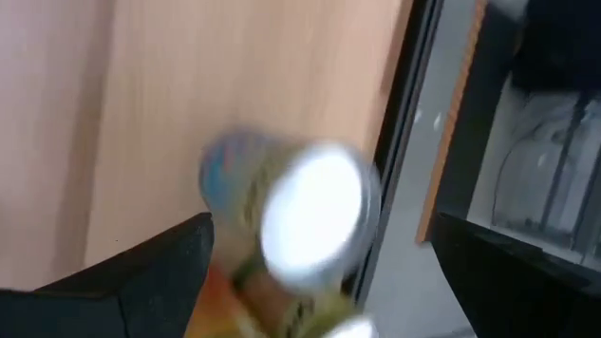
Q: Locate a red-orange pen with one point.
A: Red-orange pen not visible
